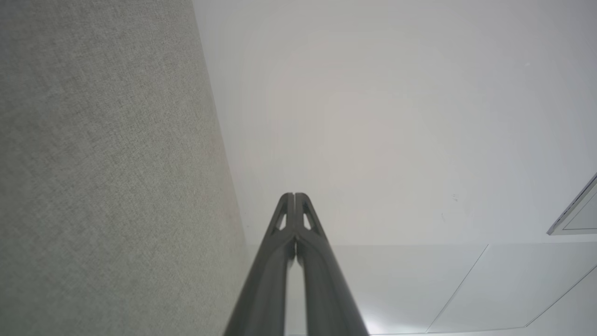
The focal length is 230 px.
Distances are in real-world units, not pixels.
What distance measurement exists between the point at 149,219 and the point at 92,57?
129mm

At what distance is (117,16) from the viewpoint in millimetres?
166

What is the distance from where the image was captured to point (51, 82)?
0.395ft

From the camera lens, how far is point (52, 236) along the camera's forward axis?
0.388ft

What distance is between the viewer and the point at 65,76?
0.128 meters

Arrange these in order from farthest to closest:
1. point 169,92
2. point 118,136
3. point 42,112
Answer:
point 169,92
point 118,136
point 42,112

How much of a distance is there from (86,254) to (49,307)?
0.032 m

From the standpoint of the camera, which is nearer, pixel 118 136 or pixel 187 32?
pixel 118 136

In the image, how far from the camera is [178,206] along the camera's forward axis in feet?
0.775

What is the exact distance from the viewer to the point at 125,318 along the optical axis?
16.3 centimetres

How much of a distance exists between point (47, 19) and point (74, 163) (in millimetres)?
82

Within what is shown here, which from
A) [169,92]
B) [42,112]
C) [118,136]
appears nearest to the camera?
[42,112]

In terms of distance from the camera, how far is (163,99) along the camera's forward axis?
22.0cm

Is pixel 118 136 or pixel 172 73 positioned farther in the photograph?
pixel 172 73

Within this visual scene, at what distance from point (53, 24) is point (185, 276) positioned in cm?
23.5

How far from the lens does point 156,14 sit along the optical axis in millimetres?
214

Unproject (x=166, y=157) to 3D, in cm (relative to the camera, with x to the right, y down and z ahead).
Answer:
(-12.7, -0.3, 22.1)

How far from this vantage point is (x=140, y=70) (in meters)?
0.191

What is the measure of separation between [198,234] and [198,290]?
2.56 inches

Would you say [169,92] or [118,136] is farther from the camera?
[169,92]

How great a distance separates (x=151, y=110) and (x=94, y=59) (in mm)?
59

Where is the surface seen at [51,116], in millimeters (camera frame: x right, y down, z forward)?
(-136, -24, 120)

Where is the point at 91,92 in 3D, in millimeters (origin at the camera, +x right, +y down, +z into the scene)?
(-135, -45, 144)
